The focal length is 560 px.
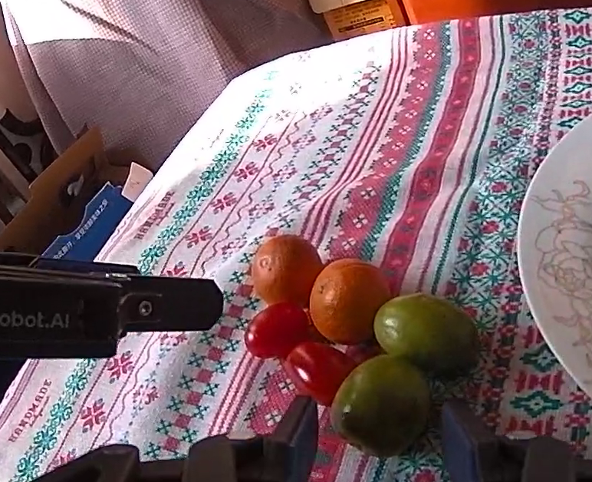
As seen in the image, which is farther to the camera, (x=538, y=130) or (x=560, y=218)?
(x=538, y=130)

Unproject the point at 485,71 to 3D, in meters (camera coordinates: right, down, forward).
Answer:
(0.109, -0.101, 0.314)

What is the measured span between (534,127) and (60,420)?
27.5cm

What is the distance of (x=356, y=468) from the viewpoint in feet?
0.581

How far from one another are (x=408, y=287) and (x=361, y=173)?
0.091m

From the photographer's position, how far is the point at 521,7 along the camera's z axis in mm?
338

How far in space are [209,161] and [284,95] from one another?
0.244ft

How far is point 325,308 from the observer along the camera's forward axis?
0.206 metres

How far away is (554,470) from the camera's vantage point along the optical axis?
0.246 feet

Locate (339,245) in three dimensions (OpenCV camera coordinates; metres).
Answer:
(0.020, 0.002, 0.262)

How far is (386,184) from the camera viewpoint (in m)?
0.271

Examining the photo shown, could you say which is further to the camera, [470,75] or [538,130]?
[470,75]

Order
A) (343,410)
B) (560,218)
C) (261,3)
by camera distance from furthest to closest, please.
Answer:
(261,3) → (560,218) → (343,410)

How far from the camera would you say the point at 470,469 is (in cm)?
9.2

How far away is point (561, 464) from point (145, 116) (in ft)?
2.011

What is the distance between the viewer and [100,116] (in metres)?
0.630

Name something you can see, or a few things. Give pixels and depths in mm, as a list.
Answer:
- round green fruit (379, 404): 161 mm

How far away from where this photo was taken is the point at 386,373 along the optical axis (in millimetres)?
166
